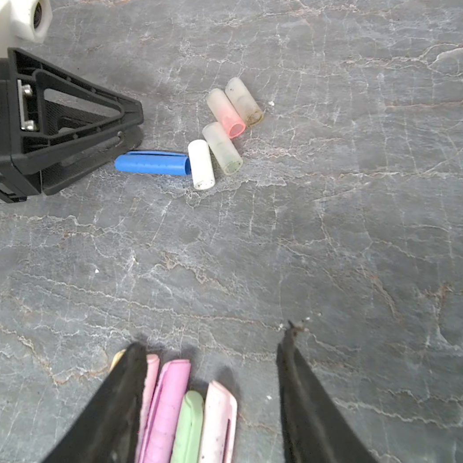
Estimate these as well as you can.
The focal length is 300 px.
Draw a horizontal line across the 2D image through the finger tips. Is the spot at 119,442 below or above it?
Below
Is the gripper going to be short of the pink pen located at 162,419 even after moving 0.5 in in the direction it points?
Yes
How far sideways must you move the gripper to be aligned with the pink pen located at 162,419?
0.9 in left
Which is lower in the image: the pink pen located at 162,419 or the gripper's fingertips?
The pink pen located at 162,419
